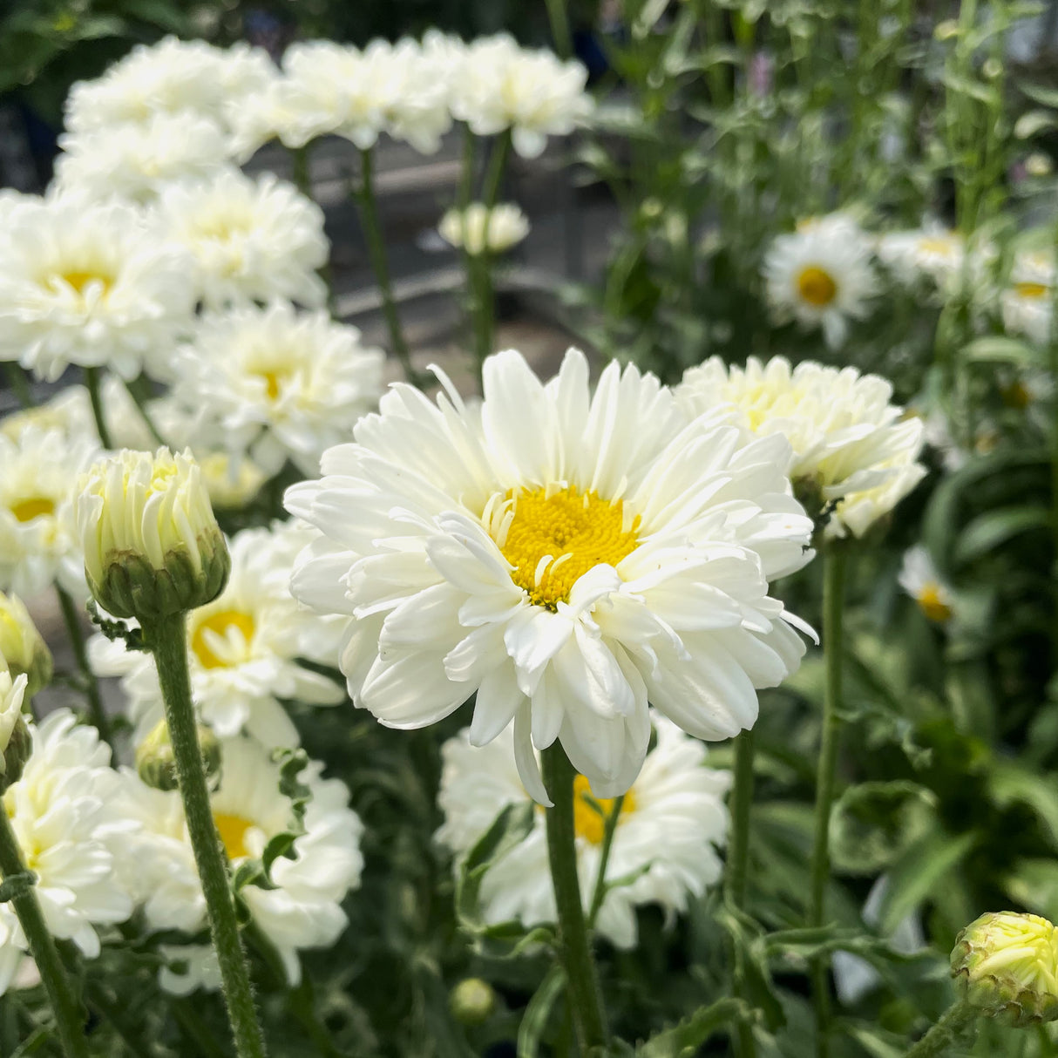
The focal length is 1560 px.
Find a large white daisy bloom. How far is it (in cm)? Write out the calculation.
Position in the image: (558, 565)
Edge pixels: (291, 510), (799, 565)
Size in pixels = sqrt((799 - 291)^2 + (565 - 510)^2) = 511 px
Real size ≈ 7.9 cm
Depth = focal length * real size / size in pixels = 1560 * 7.9 / 511 = 24.1 cm
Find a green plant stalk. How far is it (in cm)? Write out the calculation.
Position in the image: (570, 900)
Edge pixels: (552, 744), (589, 1048)
Size in pixels = sqrt((589 - 552)^2 + (1048 - 744)^2) = 306 px
Real size ≈ 5.4 cm
Depth = focal length * real size / size in pixels = 1560 * 5.4 / 306 = 27.5 cm
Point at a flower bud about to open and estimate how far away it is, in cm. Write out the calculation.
Position in the image: (150, 534)
Edge pixels: (123, 451), (176, 613)
Size in pixels = sqrt((176 - 123)^2 + (613 - 451)^2) = 170 px
Real size ≈ 2.6 cm
Depth = focal length * real size / size in pixels = 1560 * 2.6 / 170 = 23.9 cm
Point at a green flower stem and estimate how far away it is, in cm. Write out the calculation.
Position in the image: (381, 261)
Edge pixels: (360, 152), (413, 384)
Size in pixels = sqrt((413 - 360)^2 + (384 - 152)^2) = 238 px
Real size ≈ 7.8 cm
Depth = focal length * real size / size in pixels = 1560 * 7.8 / 238 = 51.1 cm
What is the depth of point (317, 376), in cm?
41.9
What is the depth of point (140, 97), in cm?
51.6
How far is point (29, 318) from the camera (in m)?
0.374
